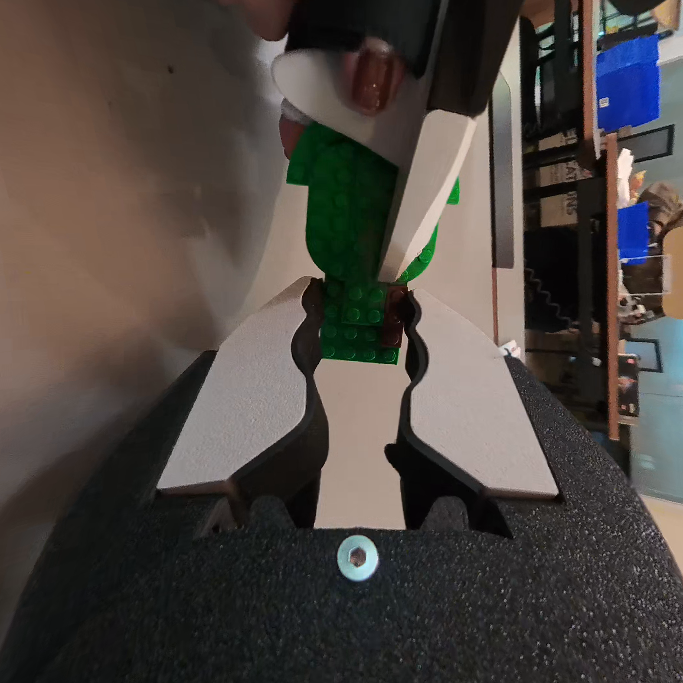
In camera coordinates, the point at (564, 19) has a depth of 127.9 cm.
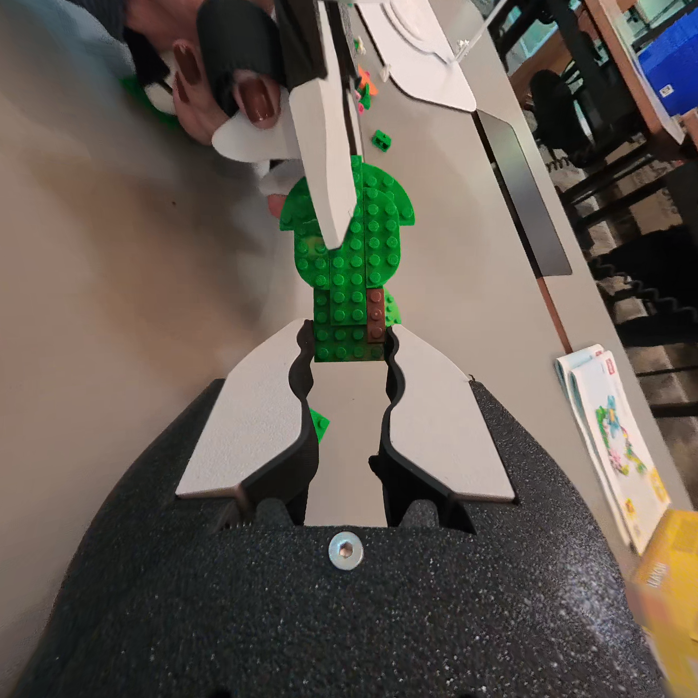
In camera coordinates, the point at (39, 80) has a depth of 14.9 cm.
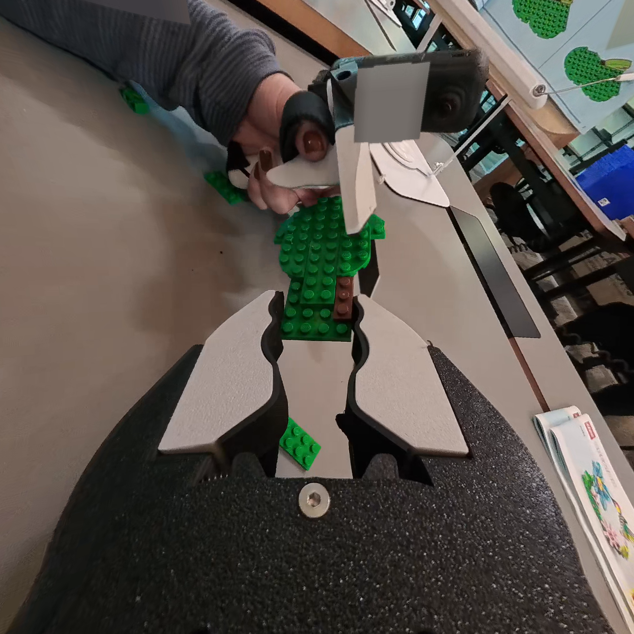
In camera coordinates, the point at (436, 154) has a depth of 57.2 cm.
